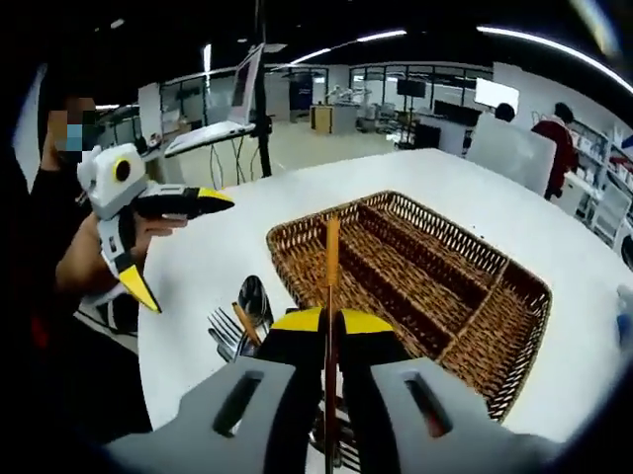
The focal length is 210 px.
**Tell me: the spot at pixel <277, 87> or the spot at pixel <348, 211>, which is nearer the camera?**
The spot at pixel <348, 211>, it seems.

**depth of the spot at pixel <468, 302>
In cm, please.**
Close to 20.9 centimeters.

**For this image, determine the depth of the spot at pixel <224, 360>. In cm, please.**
17.2 centimeters or so.

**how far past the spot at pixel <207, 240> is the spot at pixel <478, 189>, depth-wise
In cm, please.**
By about 21.5 centimeters.

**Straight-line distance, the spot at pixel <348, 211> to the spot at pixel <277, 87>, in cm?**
The distance is about 623.2 centimeters.

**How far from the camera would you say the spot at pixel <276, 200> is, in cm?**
It's roughly 48.1 centimeters from the lens.

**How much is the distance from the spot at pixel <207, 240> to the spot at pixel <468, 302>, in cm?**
Around 44.0 centimeters, point to point.

